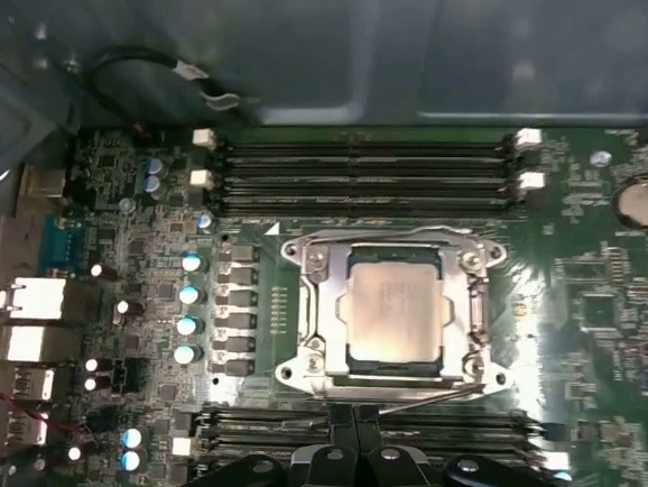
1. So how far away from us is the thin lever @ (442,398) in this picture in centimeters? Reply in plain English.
The depth is 19.0cm.
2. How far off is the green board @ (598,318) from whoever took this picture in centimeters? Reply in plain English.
Depth: 19.6cm.
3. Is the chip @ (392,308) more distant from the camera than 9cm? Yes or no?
Yes.
